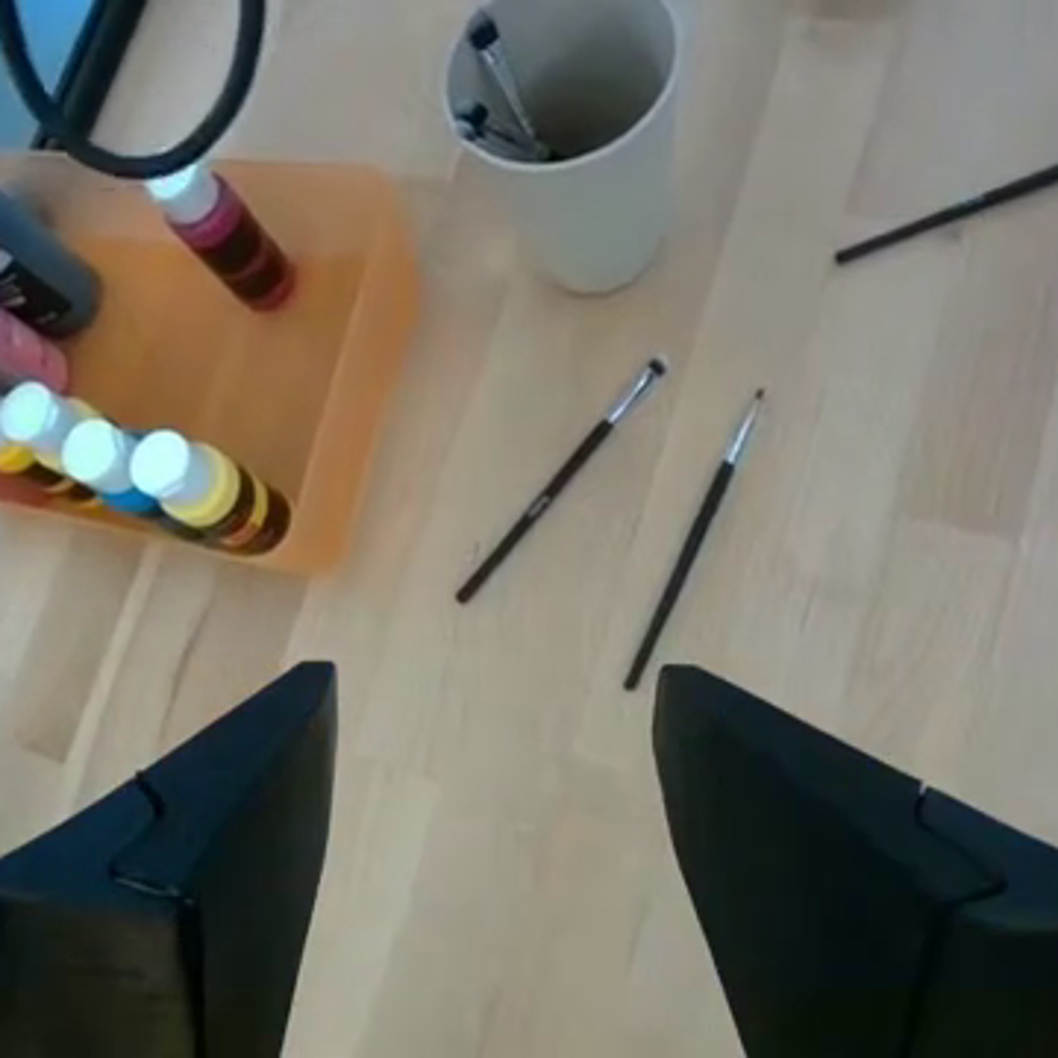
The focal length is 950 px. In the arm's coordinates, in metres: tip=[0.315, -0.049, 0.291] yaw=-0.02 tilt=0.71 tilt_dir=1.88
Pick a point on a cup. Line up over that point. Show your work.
Cup: at (589, 48)
Where the gripper would land: (634, 806)
Gap right in the image ≈ 0.009 m (measured parallel to the ground, though from here the point appears left of the landing spot)
Gap up in the image ≈ 0.282 m
Image right, in the arm's axes = (cos(yaw), sin(yaw)) = (cos(-0.02), sin(-0.02)) = (1.000, -0.020)
Image up, in the arm's axes = (-sin(yaw), cos(yaw)) = (0.020, 1.000)
Move = gap right * image right + gap up * image up = 0.009 * (1.000, -0.020) + 0.282 * (0.020, 1.000) = (0.015, 0.282) m
Goal = tip + move = (0.315, -0.049) + (0.015, 0.282) = (0.330, 0.233) m
Distance to move = sqrt(0.015^2 + 0.282^2) = 0.282 m
Lined up before moving (within 0.02 m)? 0.282 >= 0.02, so no
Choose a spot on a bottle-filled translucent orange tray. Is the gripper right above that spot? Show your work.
Bottle-filled translucent orange tray: at (268, 383)
Where the gripper would land: (634, 806)
Gap right in the image ≈ -0.168 m
Gap up in the image ≈ 0.213 m
Image right, in the arm's axes = (cos(yaw), sin(yaw)) = (cos(-0.02), sin(-0.02)) = (1.000, -0.020)
Image up, in the arm's axes = (-sin(yaw), cos(yaw)) = (0.020, 1.000)
Move = gap right * image right + gap up * image up = -0.168 * (1.000, -0.020) + 0.213 * (0.020, 1.000) = (-0.164, 0.216) m
Goal = tip + move = (0.315, -0.049) + (-0.164, 0.216) = (0.151, 0.167) m
Distance to move = sqrt((-0.164)^2 + 0.216^2) = 0.271 m
Lined up (within 0.02 m)? 0.271 >= 0.02, so no
